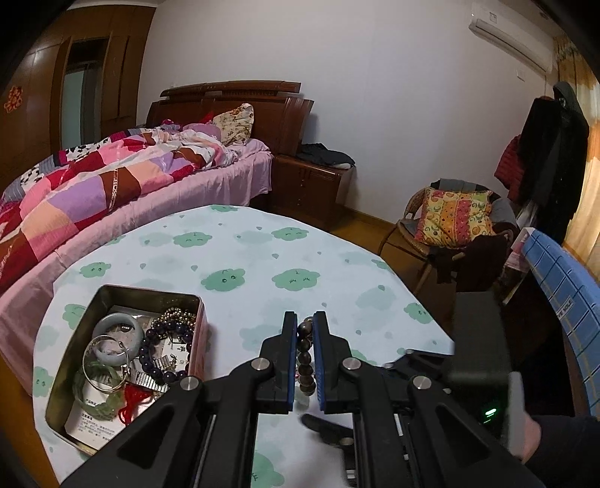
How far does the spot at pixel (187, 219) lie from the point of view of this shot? 1.4 ft.
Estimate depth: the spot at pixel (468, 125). 4.0 ft.
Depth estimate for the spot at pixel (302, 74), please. 4.8 ft.
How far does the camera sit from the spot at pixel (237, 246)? 1.3 ft.
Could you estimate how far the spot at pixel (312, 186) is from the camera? 5.1 ft.
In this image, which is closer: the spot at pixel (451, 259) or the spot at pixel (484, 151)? The spot at pixel (451, 259).
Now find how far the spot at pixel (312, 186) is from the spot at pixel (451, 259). 3.4 ft.
